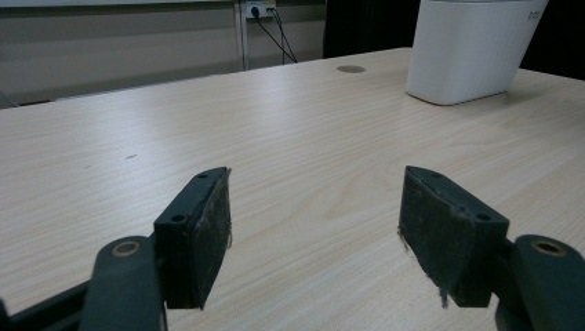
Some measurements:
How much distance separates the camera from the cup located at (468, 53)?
32.1cm.
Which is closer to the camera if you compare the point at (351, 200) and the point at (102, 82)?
The point at (351, 200).
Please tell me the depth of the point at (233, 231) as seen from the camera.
17.9cm.
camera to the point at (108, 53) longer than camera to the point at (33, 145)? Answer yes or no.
Yes.
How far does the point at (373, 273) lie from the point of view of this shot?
15.4cm.
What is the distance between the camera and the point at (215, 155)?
25.5cm.
